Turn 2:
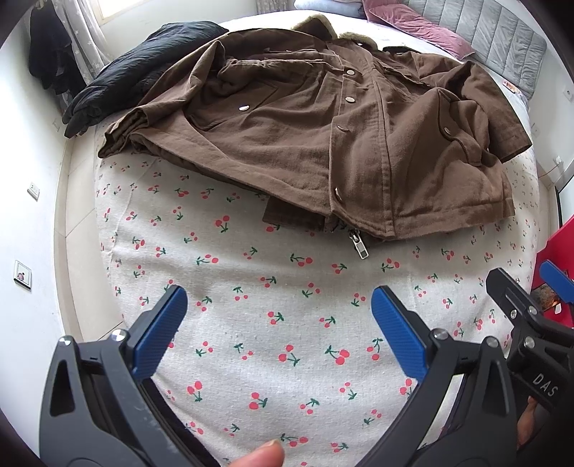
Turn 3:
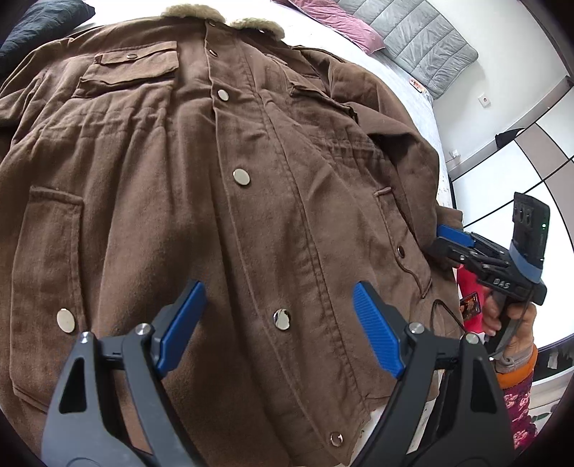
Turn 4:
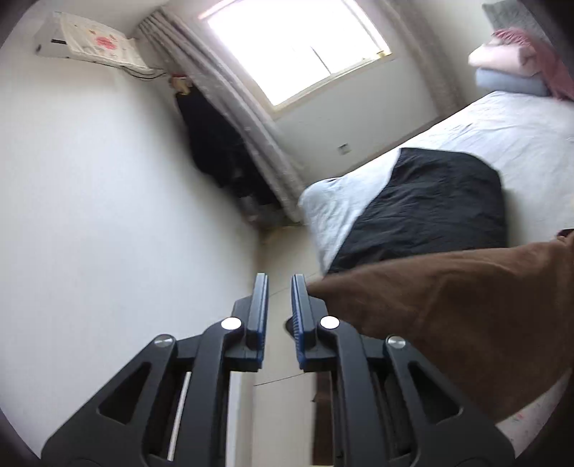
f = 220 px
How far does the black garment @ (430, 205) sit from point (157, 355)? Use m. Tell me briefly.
~0.494 m
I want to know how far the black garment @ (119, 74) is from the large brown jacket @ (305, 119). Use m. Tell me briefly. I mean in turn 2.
0.429 m or so.
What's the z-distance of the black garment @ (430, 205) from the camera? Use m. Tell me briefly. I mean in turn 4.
Somewhere near 0.383 m.
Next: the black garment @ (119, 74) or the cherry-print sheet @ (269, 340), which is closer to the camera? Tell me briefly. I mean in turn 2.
the cherry-print sheet
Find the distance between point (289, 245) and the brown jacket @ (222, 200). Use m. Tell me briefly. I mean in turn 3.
About 0.058 m.
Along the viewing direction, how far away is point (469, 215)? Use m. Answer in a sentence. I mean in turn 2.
The depth is 0.172 m.
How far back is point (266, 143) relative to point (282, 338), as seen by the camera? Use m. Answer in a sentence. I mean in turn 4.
It's 0.467 m farther away.
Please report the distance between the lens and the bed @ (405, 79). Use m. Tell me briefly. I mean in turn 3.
0.982 m.
